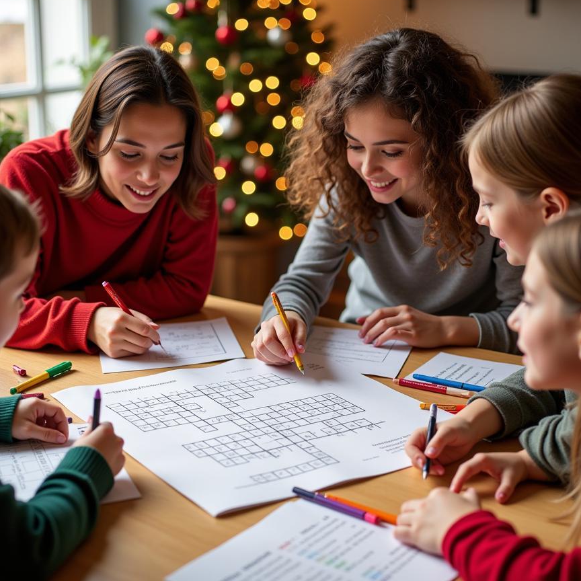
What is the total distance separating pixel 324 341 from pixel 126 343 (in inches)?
15.3

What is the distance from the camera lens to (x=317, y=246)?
1827 millimetres

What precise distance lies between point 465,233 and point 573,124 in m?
0.45

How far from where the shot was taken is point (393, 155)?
1.60m

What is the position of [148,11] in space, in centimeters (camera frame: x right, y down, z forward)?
(-60, -119, 343)

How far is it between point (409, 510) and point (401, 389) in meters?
0.43

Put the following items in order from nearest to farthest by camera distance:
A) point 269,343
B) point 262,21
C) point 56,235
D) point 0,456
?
1. point 0,456
2. point 269,343
3. point 56,235
4. point 262,21

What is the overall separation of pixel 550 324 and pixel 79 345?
35.6 inches

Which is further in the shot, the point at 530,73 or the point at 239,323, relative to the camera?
the point at 530,73

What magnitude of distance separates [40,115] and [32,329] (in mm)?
1879

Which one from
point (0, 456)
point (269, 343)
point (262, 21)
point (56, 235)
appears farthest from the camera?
point (262, 21)

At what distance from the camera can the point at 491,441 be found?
1198mm

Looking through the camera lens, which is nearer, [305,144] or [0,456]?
[0,456]

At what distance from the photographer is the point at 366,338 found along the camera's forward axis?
159 cm

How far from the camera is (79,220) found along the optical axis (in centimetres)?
175

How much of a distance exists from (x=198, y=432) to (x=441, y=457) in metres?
0.35

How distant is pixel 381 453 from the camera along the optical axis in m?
1.14

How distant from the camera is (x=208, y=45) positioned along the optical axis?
310 cm

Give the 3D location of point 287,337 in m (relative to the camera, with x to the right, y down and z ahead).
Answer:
(-0.01, 0.09, 1.46)

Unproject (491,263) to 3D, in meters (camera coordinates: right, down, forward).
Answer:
(0.44, -0.06, 1.77)

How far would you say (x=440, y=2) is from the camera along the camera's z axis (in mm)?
3595

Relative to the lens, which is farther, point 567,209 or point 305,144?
point 305,144

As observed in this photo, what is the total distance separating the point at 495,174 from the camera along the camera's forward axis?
50.5 inches
